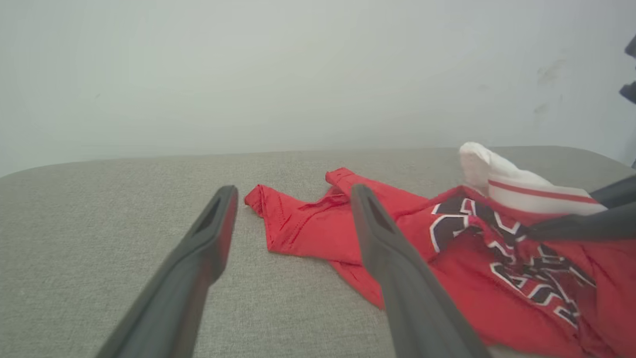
- Would you say the surface at 575,304 is behind the surface at 386,68, depth-wise, from the camera's view?
- No
- how far is the surface at 110,239 from the surface at 37,11 in real life
Answer in a sentence.
- A straight line from the surface at 37,11 to the surface at 110,239 would be 19.2 in long.
- Need the closer of the surface at 146,183 and the surface at 37,11 to the camera. Answer in a sentence.
- Of the surface at 37,11 and the surface at 146,183, the one nearer the lens is the surface at 146,183.
- Is the surface at 353,176 less than 20 in out from the lens?
- Yes
- which is deeper the surface at 315,158 or the surface at 110,239
Answer in a sentence.
- Of the pair the surface at 315,158 and the surface at 110,239, the one farther out is the surface at 315,158.
